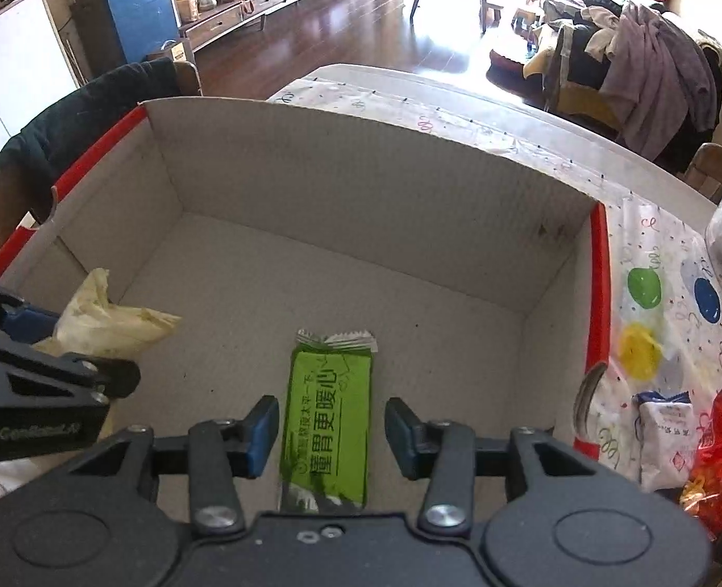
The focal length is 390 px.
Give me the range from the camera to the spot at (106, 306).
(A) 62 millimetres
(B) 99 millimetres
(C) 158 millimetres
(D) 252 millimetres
C
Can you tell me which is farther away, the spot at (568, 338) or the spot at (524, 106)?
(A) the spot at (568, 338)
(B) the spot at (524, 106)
B
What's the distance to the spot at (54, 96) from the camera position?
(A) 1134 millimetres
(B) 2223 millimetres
A
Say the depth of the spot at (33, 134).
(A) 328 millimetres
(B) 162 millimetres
A
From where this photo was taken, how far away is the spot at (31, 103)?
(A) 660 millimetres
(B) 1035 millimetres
B
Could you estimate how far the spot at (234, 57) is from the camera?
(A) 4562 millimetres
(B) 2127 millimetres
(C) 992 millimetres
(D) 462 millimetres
B
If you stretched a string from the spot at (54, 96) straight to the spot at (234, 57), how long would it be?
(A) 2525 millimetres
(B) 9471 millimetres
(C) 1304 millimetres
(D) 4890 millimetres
C
